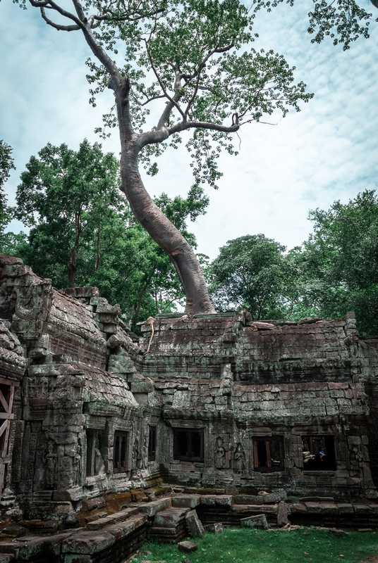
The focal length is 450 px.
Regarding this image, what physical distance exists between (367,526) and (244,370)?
534 centimetres

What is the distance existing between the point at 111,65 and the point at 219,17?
19.0 feet

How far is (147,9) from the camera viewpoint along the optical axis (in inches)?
858

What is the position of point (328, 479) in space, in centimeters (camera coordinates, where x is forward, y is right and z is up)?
(1180, 366, -522)

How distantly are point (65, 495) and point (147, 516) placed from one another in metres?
2.00

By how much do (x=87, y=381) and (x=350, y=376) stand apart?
7.93m

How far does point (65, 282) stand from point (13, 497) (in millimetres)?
17759

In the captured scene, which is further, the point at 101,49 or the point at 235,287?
the point at 235,287

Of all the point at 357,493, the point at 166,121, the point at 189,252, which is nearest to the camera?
the point at 357,493

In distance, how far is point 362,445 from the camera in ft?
39.1

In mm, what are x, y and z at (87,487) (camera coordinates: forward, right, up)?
(8891, -2004, -4085)

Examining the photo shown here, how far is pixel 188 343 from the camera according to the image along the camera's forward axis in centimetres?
1500

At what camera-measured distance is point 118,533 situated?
25.3ft

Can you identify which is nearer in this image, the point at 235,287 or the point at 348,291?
the point at 348,291

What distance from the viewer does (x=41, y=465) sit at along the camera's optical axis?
8469mm

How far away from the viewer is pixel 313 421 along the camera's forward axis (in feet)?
40.0

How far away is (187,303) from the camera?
834 inches

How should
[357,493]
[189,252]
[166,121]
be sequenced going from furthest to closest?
[166,121], [189,252], [357,493]

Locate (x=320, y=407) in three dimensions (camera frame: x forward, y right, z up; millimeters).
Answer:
(12289, 3600, -3465)

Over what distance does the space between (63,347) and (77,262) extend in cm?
1677

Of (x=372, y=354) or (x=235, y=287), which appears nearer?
(x=372, y=354)

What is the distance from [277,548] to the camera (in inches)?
352

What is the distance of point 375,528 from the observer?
33.5 ft
